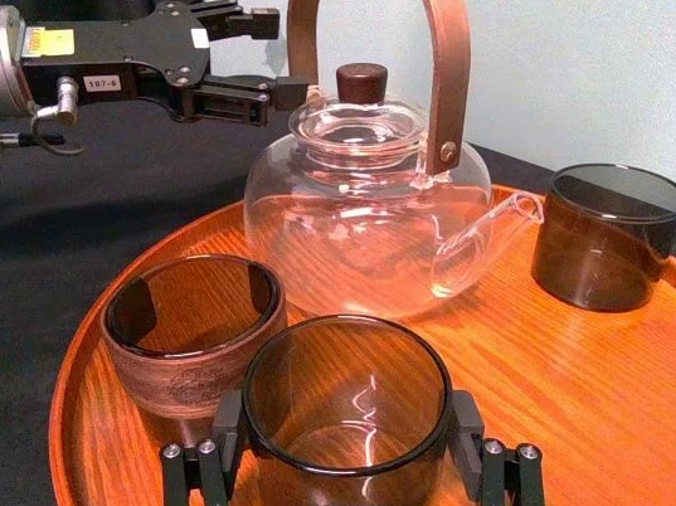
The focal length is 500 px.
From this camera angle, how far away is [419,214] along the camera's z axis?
0.771 ft

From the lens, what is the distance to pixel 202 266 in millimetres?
225

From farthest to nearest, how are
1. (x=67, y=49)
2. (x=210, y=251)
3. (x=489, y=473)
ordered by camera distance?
(x=210, y=251) → (x=67, y=49) → (x=489, y=473)

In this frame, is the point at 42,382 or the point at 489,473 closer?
the point at 489,473

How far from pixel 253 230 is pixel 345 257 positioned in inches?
2.40

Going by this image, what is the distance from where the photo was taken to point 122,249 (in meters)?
0.356

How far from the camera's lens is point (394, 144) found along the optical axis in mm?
240

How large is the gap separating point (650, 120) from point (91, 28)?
0.393 meters

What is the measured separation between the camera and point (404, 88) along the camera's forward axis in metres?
0.575

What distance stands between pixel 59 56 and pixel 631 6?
0.385 meters

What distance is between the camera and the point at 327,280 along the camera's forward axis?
24.5cm

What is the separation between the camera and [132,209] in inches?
16.26

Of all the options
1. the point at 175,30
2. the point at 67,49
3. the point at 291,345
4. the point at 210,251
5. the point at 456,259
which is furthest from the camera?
the point at 210,251

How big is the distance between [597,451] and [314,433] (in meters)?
0.114

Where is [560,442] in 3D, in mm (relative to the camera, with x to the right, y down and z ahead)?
(92, 78, 204)

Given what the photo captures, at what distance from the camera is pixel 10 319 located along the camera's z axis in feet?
0.960

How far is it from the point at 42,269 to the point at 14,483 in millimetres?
179

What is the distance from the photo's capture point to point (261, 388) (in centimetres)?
17.6

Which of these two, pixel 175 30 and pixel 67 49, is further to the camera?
pixel 175 30

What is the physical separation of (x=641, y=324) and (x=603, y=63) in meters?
0.234

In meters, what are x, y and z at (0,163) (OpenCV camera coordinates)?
(-0.365, -0.097, 0.525)

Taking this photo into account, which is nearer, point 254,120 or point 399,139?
point 399,139

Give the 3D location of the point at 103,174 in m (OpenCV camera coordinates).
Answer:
(-0.231, -0.078, 0.483)
